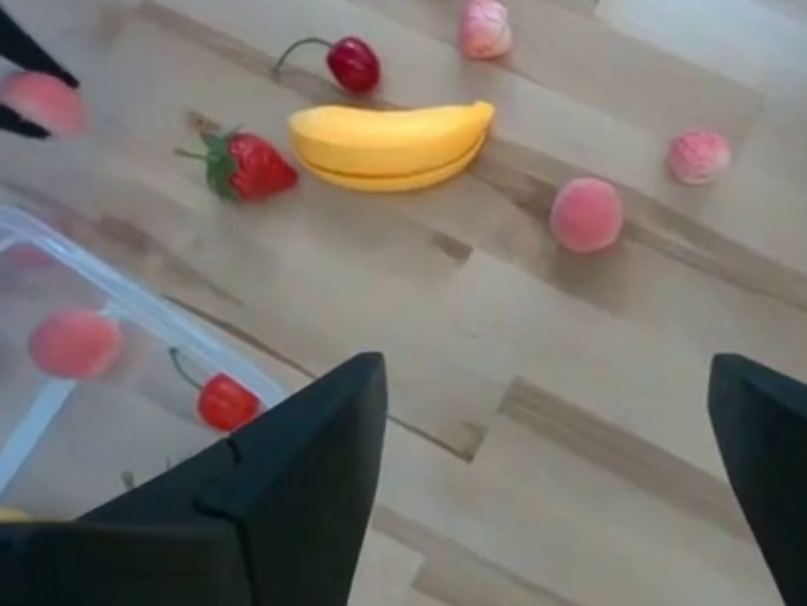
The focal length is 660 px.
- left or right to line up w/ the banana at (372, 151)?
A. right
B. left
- B. left
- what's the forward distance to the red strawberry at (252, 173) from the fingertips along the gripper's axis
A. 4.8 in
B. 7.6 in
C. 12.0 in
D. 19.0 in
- B. 7.6 in
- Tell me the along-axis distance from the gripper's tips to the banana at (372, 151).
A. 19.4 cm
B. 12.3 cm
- A. 19.4 cm
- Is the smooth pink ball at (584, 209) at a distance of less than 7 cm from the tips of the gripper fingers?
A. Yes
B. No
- B. No
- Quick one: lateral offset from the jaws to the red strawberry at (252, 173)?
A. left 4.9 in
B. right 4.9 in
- A. left 4.9 in
